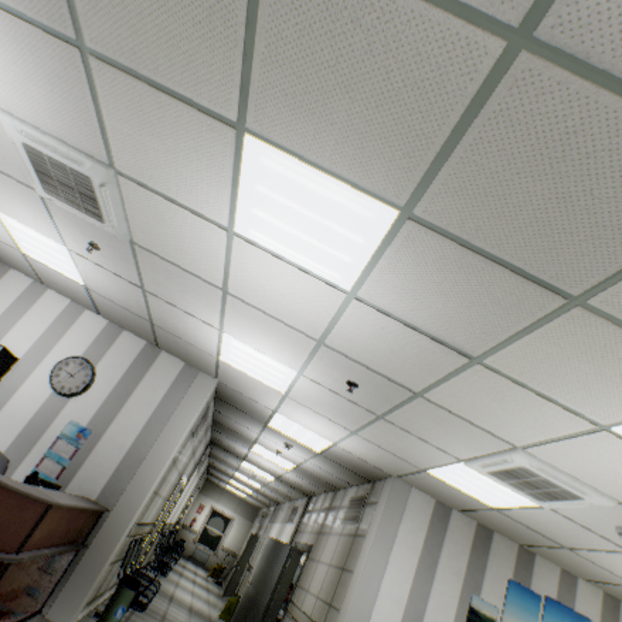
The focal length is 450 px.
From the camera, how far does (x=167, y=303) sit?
16.8 feet

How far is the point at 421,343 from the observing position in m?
3.42

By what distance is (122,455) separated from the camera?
619cm

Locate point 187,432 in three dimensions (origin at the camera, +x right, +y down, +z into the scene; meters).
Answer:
(-1.78, 1.74, 6.62)

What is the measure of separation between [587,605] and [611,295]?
6565mm

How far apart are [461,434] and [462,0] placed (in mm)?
3851

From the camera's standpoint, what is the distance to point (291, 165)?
2.47 m

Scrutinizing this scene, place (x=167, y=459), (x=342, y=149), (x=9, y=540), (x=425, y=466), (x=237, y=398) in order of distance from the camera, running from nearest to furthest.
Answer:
1. (x=342, y=149)
2. (x=9, y=540)
3. (x=425, y=466)
4. (x=167, y=459)
5. (x=237, y=398)

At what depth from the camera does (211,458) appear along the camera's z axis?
49.2 ft

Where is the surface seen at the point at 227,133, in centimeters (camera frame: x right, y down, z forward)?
(-47, -100, 248)

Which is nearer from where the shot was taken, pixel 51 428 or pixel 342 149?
pixel 342 149

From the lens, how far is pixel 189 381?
676 centimetres

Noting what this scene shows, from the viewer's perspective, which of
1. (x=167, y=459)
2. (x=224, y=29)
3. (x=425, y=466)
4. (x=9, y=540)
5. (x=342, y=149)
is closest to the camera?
(x=224, y=29)

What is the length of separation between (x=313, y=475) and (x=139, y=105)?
839 centimetres

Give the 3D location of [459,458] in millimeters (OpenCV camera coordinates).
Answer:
(1601, 1574, 5034)

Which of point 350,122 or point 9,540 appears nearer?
point 350,122

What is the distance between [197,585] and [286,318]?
14.2 m

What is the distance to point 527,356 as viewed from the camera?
9.77 feet

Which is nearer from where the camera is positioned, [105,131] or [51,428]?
[105,131]

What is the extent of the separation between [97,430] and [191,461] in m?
4.15

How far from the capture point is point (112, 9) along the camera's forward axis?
2.11m

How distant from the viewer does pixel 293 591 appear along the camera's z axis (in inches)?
356

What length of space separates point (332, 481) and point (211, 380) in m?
3.79
